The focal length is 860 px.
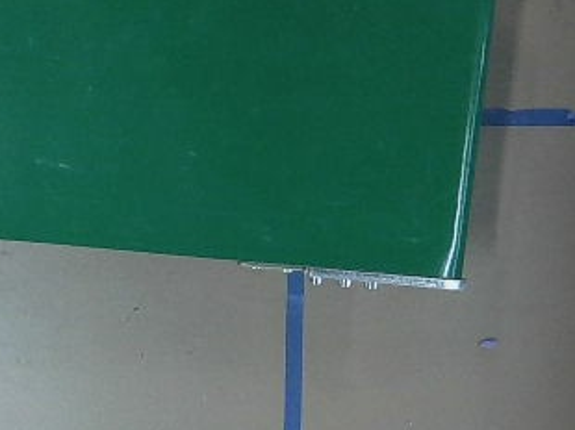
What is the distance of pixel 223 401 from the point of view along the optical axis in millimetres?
502

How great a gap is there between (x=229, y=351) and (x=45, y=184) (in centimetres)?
15.4

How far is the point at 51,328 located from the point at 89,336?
0.023 metres

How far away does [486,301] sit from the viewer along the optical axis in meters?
0.513

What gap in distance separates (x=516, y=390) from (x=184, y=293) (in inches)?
8.11

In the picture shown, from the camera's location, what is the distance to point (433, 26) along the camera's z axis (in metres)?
0.426

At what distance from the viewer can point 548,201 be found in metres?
0.511

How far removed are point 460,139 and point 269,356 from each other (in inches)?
6.66

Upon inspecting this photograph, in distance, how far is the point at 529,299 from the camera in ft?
1.690

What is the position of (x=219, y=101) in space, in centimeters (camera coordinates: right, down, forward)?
(-3.3, -5.5, 41.8)

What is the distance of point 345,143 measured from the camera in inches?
16.75

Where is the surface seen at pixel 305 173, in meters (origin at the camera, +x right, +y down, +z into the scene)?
(0.008, -0.020, 0.424)

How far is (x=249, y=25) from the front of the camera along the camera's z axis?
417 millimetres

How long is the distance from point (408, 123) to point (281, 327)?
5.79 inches

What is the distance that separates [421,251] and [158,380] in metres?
0.176

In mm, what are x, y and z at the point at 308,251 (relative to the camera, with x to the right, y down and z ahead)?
(10, 18, 426)

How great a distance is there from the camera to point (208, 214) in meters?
0.420

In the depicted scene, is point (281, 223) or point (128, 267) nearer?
point (281, 223)

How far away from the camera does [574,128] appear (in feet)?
1.671

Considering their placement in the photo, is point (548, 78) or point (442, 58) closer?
point (442, 58)

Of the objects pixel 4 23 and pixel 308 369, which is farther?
pixel 308 369
